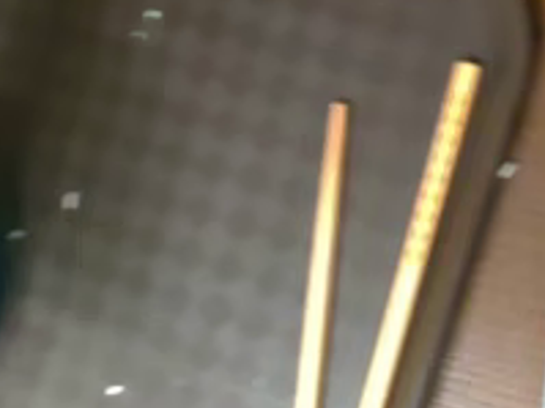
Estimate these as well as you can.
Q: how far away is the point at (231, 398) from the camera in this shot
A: That's 0.342 metres.
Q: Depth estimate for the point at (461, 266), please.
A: 0.312 metres.
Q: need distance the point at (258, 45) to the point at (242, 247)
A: About 0.078 metres, straight-line.
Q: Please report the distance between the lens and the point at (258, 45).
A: It's roughly 0.348 metres from the lens.
